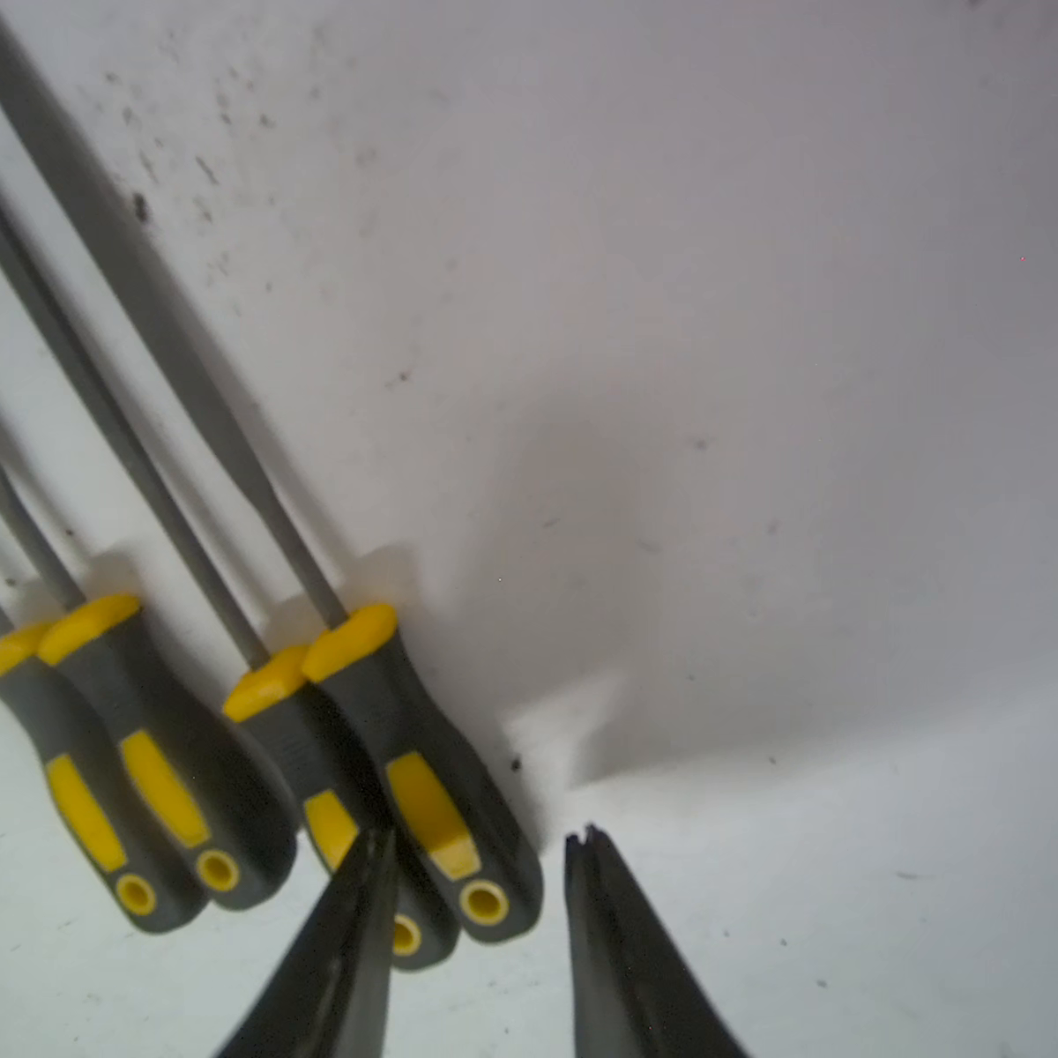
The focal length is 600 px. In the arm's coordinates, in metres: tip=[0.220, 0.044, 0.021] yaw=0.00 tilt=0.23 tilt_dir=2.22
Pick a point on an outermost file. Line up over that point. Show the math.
Outermost file: at (424, 770)
Spot straight below the gripper: (470, 859)
Offset right in the picture ~ -0.008 m
Offset up in the picture ~ 0.014 m
Picture right, in the arm's axes = (cos(yaw), sin(yaw)) = (cos(0.00), sin(0.00)) = (1.000, 0.000)
Picture up, in the arm's axes = (-sin(yaw), cos(yaw)) = (0.000, 1.000)
Move = offset right * picture right + offset up * picture up = -0.008 * (1.000, 0.000) + 0.014 * (0.000, 1.000) = (-0.008, 0.014) m
New position = tip + move = (0.220, 0.044) + (-0.008, 0.014) = (0.212, 0.058) m
Distance to move = sqrt((-0.008)**2 + 0.014**2) = 0.016 m
Lined up before the move (within 0.02 m)? 0.016 < 0.02, so yes
